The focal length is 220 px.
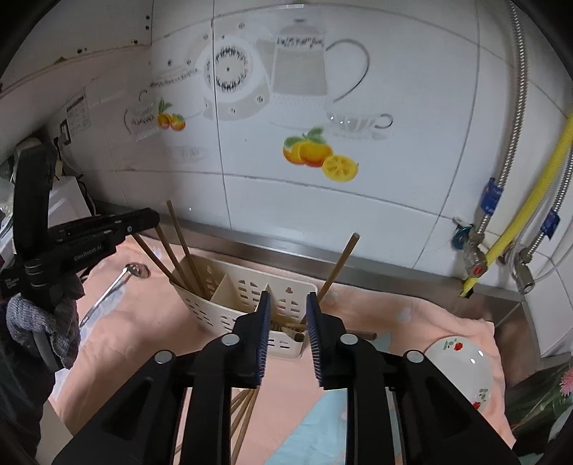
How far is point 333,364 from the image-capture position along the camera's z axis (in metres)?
0.07

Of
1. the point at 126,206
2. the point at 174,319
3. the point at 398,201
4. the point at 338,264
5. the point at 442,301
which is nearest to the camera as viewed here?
the point at 338,264

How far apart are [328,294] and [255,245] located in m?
0.16

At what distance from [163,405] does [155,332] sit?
1.275 feet

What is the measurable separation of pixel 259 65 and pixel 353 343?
29.0cm

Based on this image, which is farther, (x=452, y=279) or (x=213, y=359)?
(x=452, y=279)

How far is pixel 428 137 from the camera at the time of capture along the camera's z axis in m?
0.20

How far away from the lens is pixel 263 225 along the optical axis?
37.2cm

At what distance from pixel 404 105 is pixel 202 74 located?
0.863 ft

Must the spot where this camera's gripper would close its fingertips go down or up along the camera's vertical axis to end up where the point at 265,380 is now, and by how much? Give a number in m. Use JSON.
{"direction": "down", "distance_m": 0.183}

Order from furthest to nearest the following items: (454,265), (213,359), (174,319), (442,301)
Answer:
1. (174,319)
2. (442,301)
3. (454,265)
4. (213,359)

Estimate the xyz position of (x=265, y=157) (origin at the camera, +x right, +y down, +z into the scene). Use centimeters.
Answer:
(-2.8, -11.8, 28.9)

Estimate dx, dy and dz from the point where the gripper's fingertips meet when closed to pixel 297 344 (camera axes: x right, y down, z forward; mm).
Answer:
(14, 105, 156)

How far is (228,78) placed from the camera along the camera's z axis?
0.22 metres

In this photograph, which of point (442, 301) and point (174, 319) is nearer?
point (442, 301)

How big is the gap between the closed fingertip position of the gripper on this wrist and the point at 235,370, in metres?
0.07

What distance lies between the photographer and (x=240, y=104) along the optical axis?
0.24 metres

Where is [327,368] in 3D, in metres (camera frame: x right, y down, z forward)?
(0.015, 0.044, 0.067)

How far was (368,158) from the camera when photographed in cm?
24.6

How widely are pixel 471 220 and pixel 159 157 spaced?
1.745 feet

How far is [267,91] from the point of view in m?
0.23

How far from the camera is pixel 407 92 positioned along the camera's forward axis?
6.88 inches

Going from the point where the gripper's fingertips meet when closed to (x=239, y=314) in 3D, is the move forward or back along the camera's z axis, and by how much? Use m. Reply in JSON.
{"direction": "forward", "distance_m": 0.114}

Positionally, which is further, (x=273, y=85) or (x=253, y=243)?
(x=253, y=243)

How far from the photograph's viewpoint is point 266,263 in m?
0.39

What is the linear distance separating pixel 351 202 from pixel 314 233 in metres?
0.08

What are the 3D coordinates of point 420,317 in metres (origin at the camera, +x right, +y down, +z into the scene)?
(0.250, 0.137, 0.336)
